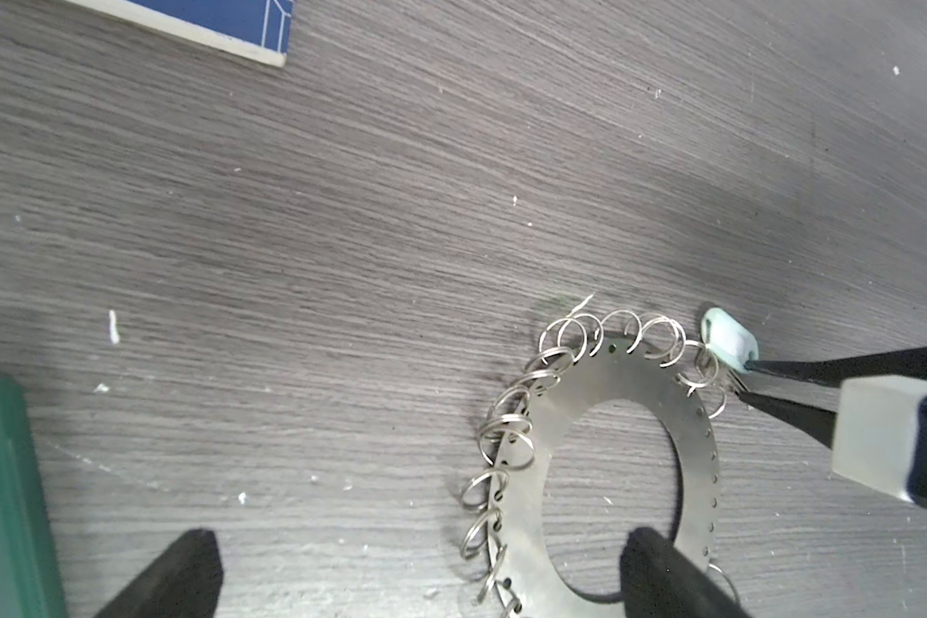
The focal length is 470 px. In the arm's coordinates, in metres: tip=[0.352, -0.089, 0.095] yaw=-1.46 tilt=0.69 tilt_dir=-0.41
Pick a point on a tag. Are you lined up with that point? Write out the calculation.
Tag: at (730, 337)
Spot straight below the gripper: (321, 468)
Error right in the image: about 0.225 m
Error up in the image: about 0.046 m
Image right, in the arm's axes = (cos(yaw), sin(yaw)) = (cos(-1.46), sin(-1.46)) = (0.111, -0.994)
Image up, in the arm's axes = (-sin(yaw), cos(yaw)) = (0.994, 0.111)
Move = error right * image right + error up * image up = 0.225 * (0.111, -0.994) + 0.046 * (0.994, 0.111) = (0.071, -0.219) m
Goal = tip + move = (0.352, -0.089) + (0.071, -0.219) = (0.423, -0.308) m
Distance to move = sqrt(0.071^2 + (-0.219)^2) = 0.230 m
Lined up (within 0.02 m)? 0.230 >= 0.02, so no
